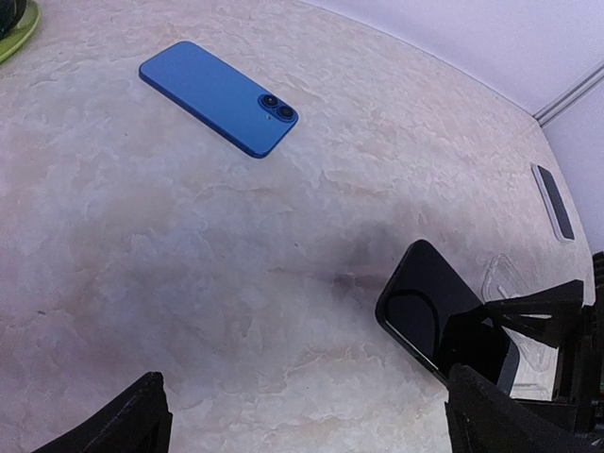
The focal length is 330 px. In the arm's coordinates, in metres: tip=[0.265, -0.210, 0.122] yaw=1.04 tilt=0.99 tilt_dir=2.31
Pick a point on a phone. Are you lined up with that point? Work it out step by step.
Phone: at (233, 106)
Going straight down, the gripper lands at: (230, 385)
Gap right in the picture ~ -0.017 m
Gap up in the picture ~ 0.219 m
Picture right, in the arm's axes = (cos(yaw), sin(yaw)) = (cos(1.04), sin(1.04)) = (0.506, 0.862)
Picture up, in the arm's axes = (-sin(yaw), cos(yaw)) = (-0.862, 0.506)
Move = gap right * picture right + gap up * picture up = -0.017 * (0.506, 0.862) + 0.219 * (-0.862, 0.506) = (-0.197, 0.096) m
Goal = tip + move = (0.265, -0.210) + (-0.197, 0.096) = (0.068, -0.114) m
Length of the move = sqrt((-0.197)**2 + 0.096**2) = 0.219 m
Lined up (within 0.02 m)? 0.219 >= 0.02, so no
